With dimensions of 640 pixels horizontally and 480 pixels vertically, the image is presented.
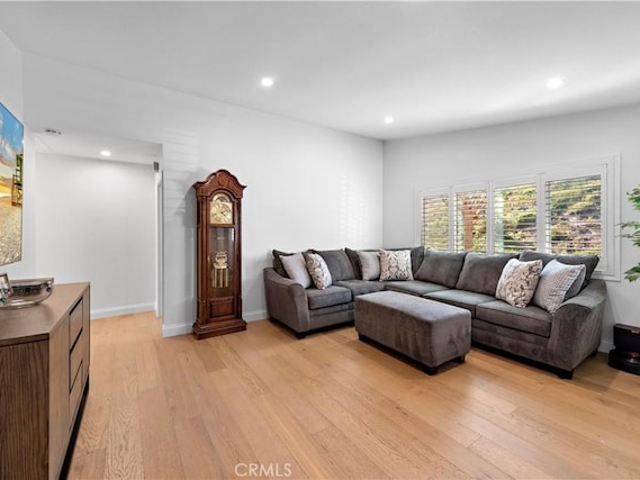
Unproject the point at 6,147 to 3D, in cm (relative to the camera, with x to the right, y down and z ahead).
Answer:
(-194, -57, 181)

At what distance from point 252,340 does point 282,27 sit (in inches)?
115

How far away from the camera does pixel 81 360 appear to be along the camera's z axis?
1898 millimetres

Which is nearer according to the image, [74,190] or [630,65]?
[630,65]

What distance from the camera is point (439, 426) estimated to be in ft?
6.02

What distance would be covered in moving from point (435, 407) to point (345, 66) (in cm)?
288

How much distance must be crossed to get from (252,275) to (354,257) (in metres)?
1.55

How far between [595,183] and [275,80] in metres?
3.56

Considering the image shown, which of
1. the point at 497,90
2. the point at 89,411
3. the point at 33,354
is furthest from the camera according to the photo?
the point at 497,90

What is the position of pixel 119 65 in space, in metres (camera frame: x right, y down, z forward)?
(-1.89, -1.64, 2.77)

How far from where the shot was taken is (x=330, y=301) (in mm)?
3524

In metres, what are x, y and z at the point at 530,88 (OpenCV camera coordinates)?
(2.06, -1.49, 2.88)

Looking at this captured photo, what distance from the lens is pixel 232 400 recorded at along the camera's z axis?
211 centimetres

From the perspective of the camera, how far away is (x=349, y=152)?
4824mm

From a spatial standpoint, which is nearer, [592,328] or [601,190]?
[592,328]

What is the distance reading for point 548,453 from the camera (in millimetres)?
1623

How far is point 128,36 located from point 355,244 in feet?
12.5

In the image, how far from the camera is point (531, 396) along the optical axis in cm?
219

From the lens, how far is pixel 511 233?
3.75m

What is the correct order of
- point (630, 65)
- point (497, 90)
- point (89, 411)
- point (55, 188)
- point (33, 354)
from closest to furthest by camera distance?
point (33, 354) < point (89, 411) < point (630, 65) < point (497, 90) < point (55, 188)

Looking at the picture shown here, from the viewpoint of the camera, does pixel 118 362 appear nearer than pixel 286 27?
No

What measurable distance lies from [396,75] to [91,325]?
4.54m

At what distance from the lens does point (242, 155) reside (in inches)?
149
